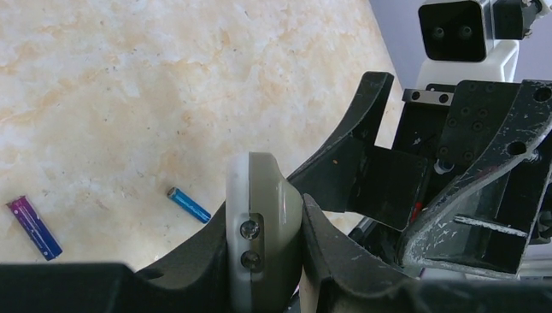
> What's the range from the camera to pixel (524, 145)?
17.4 centimeters
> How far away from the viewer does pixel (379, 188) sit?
25.0 centimeters
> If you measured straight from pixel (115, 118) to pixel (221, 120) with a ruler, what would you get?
10.8 centimeters
